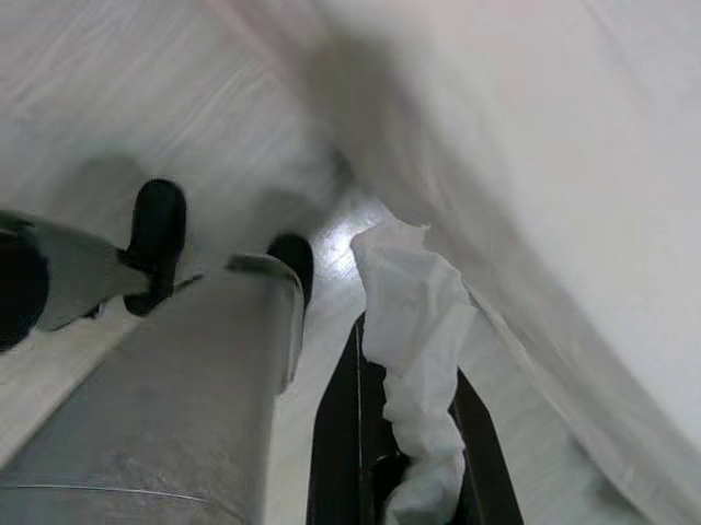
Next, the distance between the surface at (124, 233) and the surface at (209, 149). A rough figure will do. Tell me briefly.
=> I get 169 millimeters.
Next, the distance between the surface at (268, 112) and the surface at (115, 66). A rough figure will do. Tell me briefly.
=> I get 210 millimeters.
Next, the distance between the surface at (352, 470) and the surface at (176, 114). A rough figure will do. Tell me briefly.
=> I get 636 millimeters.
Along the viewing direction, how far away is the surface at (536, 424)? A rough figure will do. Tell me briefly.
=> Depth: 697 millimeters.
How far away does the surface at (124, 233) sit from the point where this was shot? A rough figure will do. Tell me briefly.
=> About 624 millimeters from the camera.
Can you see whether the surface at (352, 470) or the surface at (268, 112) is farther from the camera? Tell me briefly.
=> It would be the surface at (268, 112).
